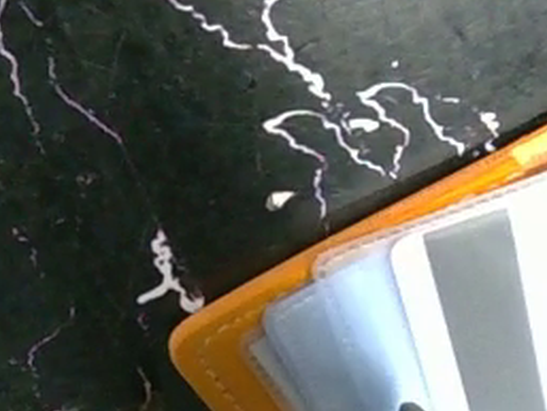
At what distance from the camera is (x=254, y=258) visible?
5.30 inches

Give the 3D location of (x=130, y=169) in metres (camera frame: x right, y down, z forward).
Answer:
(-0.019, -0.004, 0.122)

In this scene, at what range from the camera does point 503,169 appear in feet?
0.435

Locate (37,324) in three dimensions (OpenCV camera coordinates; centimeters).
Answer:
(-3.4, 1.7, 13.2)

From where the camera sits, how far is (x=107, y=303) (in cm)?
13.3

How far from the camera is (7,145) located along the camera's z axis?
0.116 meters

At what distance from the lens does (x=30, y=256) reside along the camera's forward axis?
12.6 centimetres

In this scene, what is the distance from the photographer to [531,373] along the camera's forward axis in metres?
0.150

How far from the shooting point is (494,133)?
0.433 ft

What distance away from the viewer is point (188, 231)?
0.129 metres

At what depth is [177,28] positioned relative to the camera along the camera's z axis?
113mm
